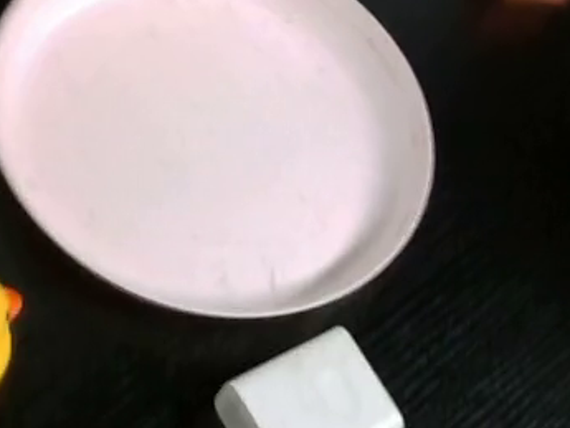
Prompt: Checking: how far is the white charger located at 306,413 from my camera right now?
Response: Approximately 35 centimeters.

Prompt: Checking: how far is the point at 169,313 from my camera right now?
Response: Approximately 39 centimeters.

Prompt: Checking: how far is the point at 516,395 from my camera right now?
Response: Approximately 41 centimeters.

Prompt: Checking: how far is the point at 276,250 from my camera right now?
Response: Approximately 42 centimeters.

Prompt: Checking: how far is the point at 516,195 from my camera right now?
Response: Approximately 47 centimeters.

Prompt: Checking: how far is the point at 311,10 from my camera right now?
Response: Approximately 49 centimeters.

